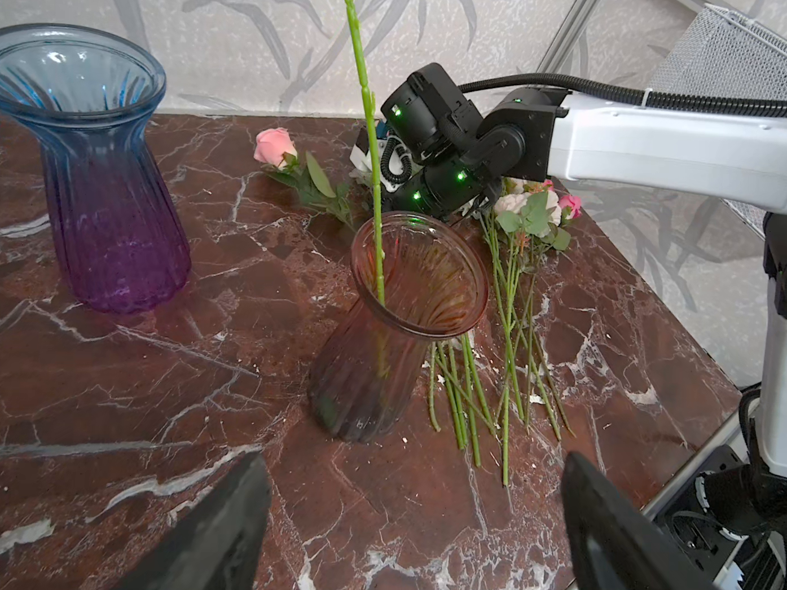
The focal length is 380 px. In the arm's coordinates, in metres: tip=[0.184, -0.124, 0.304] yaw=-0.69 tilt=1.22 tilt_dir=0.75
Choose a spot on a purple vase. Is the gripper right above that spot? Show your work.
Purple vase: at (72, 79)
Spot straight below the gripper: (283, 581)
Offset right in the image ≈ -0.223 m
Offset up in the image ≈ 0.252 m
Image right, in the arm's axes = (cos(yaw), sin(yaw)) = (cos(-0.69), sin(-0.69)) = (0.771, -0.637)
Image up, in the arm's axes = (-sin(yaw), cos(yaw)) = (0.637, 0.771)
Move = offset right × image right + offset up × image up = -0.223 × (0.771, -0.637) + 0.252 × (0.637, 0.771) = (-0.011, 0.336) m
Target = tip + move = (0.184, -0.124) + (-0.011, 0.336) = (0.173, 0.212) m
Length of the move = √((-0.011)² + 0.336²) = 0.336 m
Lined up (within 0.02 m)? 0.336 ≥ 0.02, so no
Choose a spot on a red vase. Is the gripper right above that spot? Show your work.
Red vase: at (365, 370)
Spot straight below the gripper: (283, 581)
Offset right in the image ≈ 0.027 m
Offset up in the image ≈ 0.117 m
Image right, in the arm's axes = (cos(yaw), sin(yaw)) = (cos(-0.69), sin(-0.69)) = (0.771, -0.637)
Image up, in the arm's axes = (-sin(yaw), cos(yaw)) = (0.637, 0.771)
Move = offset right × image right + offset up × image up = 0.027 × (0.771, -0.637) + 0.117 × (0.637, 0.771) = (0.095, 0.073) m
Target = tip + move = (0.184, -0.124) + (0.095, 0.073) = (0.279, -0.051) m
Length of the move = √(0.095² + 0.073²) = 0.120 m
Lined up (within 0.02 m)? 0.120 ≥ 0.02, so no
